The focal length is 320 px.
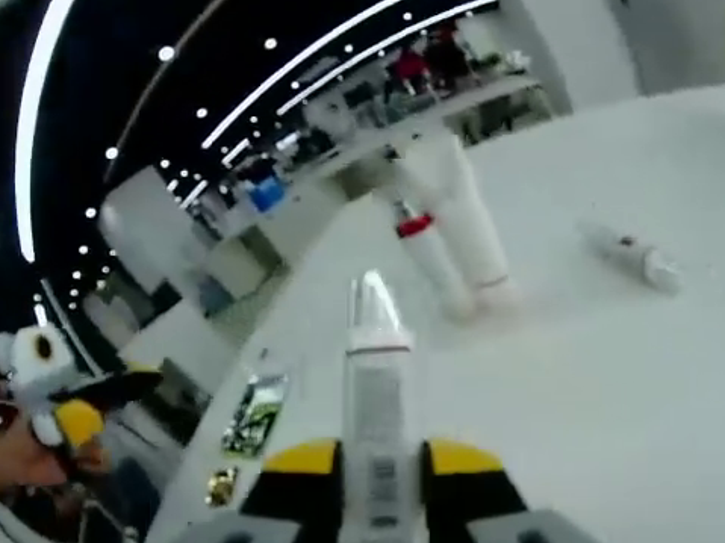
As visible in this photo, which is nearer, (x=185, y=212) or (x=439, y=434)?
(x=439, y=434)

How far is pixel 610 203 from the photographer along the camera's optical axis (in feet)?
1.093

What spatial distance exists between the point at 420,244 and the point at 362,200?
31.49 inches

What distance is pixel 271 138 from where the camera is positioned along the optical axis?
503.9 cm

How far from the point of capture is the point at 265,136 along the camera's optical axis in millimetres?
5006

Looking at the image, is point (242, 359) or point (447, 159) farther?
point (242, 359)

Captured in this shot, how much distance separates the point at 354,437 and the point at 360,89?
5569 mm

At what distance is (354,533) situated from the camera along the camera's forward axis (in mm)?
79

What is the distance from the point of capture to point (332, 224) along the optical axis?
1028 mm

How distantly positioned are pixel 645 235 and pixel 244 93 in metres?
5.511

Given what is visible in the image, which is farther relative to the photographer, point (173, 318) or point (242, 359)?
point (173, 318)

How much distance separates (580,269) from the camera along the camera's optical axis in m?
0.288

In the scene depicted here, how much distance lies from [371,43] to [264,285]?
165.39 inches

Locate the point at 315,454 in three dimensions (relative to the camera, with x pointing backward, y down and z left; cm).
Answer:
(-8.8, 5.8, 1.6)

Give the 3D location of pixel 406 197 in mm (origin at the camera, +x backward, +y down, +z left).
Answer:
(-288, -69, -40)

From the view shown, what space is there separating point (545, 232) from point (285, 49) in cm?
496.6

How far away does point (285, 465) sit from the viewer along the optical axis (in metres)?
0.082

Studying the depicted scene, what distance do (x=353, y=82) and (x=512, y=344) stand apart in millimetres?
5447

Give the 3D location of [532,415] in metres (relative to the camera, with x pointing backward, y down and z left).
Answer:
(-0.205, 0.112, -0.133)

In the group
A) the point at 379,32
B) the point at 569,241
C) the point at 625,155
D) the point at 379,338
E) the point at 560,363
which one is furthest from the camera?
the point at 379,32

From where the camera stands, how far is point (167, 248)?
400.1 centimetres

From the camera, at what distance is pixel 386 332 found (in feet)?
0.391

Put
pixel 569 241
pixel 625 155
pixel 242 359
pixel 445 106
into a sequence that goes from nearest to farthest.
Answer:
1. pixel 569 241
2. pixel 625 155
3. pixel 242 359
4. pixel 445 106
